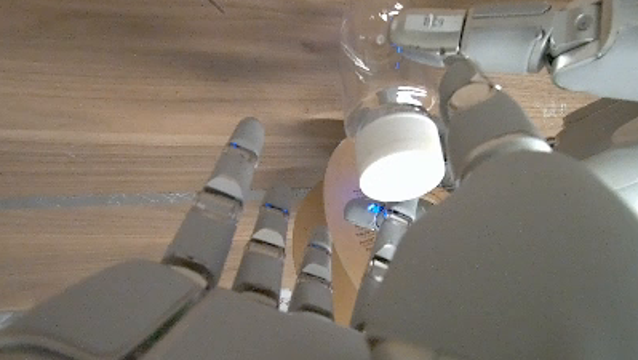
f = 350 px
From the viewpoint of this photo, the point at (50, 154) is 0.318m away.
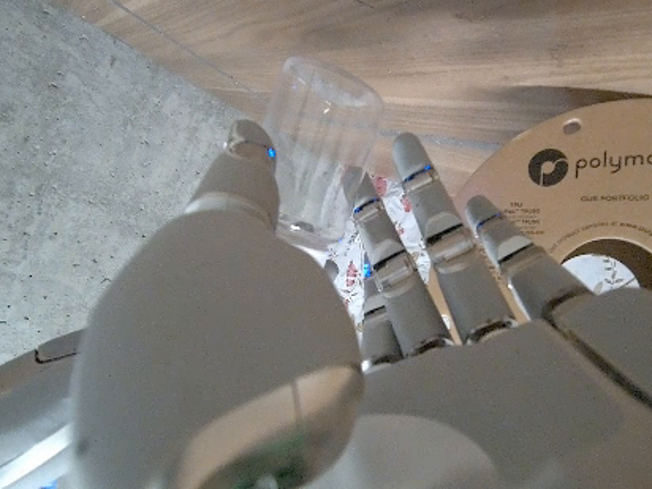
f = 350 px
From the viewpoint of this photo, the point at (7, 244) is 0.662m away.
